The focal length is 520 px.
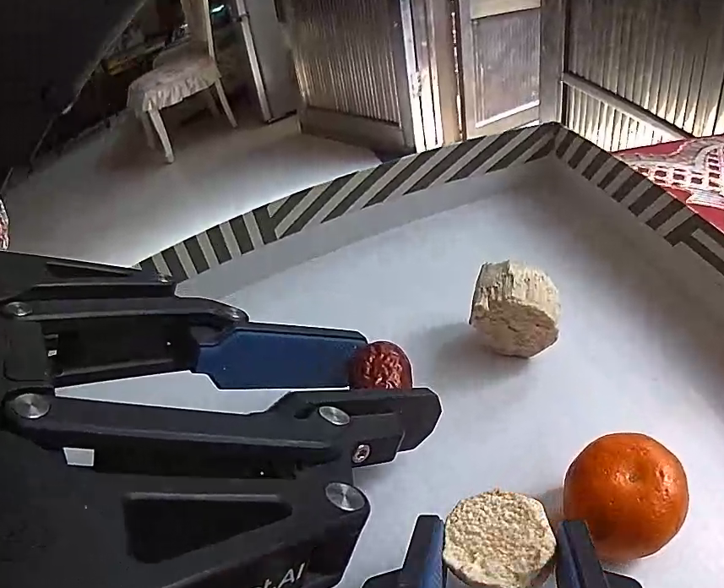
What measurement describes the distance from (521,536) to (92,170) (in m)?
3.52

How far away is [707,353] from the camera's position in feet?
0.51

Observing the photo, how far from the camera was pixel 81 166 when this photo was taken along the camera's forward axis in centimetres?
315.3

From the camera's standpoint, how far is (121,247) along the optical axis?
6.688 feet

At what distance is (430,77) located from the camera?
1.81 metres

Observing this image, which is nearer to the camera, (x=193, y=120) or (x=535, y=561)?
(x=535, y=561)

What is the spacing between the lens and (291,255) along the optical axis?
0.785 feet

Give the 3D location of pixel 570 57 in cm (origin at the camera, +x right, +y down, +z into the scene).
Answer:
(39.5, -51.9, 95.6)

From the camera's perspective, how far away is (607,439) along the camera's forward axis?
4.68 inches

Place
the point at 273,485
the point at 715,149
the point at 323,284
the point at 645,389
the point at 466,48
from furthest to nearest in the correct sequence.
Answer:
1. the point at 466,48
2. the point at 715,149
3. the point at 323,284
4. the point at 645,389
5. the point at 273,485

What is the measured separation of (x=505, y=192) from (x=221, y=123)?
9.550 feet

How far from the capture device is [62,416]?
0.238ft

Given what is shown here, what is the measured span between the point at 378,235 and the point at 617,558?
17.8cm

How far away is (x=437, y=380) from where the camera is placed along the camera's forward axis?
0.581ft

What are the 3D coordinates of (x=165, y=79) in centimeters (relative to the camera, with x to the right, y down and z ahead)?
(-108.5, -115.6, 247.4)

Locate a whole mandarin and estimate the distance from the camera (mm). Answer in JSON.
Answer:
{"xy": [627, 496], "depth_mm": 104}

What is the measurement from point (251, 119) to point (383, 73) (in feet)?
3.76

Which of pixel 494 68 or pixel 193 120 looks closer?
pixel 494 68
